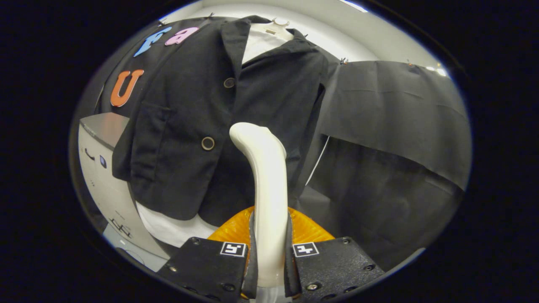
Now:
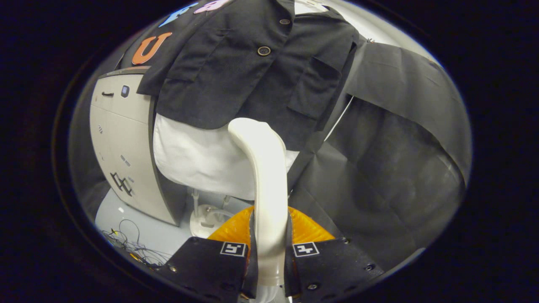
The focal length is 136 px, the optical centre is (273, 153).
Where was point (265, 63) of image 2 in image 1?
[211, 161]
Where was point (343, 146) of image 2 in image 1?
[325, 188]
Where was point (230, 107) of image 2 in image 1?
[193, 205]
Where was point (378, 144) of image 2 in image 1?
[359, 182]
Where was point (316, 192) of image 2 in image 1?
hidden
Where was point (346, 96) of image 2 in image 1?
[321, 137]
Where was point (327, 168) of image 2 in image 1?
[311, 210]
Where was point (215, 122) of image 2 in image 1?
[185, 215]
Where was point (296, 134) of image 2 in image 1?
hidden
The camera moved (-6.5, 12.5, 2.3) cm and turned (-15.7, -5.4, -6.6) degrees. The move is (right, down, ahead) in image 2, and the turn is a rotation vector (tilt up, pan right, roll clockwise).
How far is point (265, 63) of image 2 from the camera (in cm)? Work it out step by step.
Match in image 1: (211, 161)
Lens distortion: too large to triangulate
Depth: about 18.5 cm
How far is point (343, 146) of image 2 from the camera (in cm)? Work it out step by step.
Match in image 1: (325, 188)
Lens distortion: too large to triangulate
Depth: about 76.4 cm
